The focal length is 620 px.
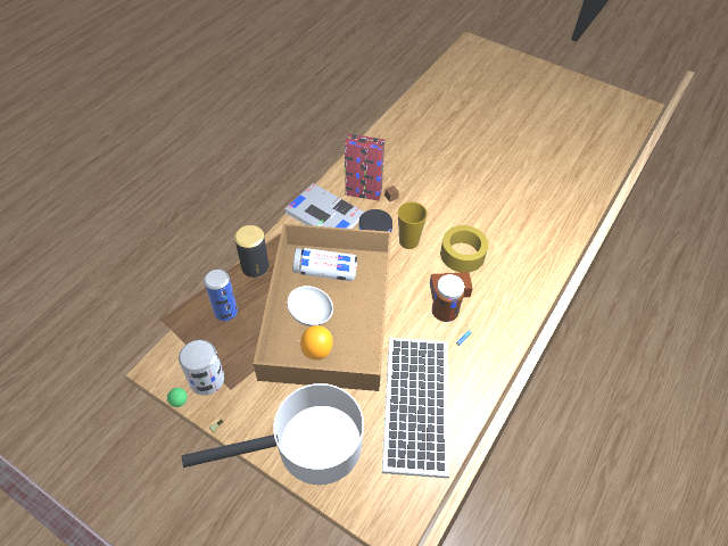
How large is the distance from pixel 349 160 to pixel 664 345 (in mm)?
1449

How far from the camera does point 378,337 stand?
138.7 cm

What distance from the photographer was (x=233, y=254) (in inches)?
97.43

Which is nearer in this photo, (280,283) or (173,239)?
(280,283)

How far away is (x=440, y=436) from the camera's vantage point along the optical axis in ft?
4.062

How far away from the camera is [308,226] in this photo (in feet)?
4.859

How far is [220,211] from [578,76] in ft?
4.861

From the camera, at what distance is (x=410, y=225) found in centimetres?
146.0

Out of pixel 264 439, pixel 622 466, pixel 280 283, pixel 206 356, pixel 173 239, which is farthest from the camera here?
pixel 173 239

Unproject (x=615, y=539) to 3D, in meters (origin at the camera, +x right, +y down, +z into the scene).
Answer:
(0.755, 0.799, 1.859)

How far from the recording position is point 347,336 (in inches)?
54.59

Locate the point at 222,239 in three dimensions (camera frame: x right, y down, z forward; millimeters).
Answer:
(-575, -136, 2519)

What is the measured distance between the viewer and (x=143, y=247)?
97.85 inches

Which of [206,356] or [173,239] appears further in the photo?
[173,239]

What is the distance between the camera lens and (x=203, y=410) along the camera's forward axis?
127.9cm

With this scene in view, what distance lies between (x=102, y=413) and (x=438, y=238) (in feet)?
4.238

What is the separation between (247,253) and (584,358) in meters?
1.383
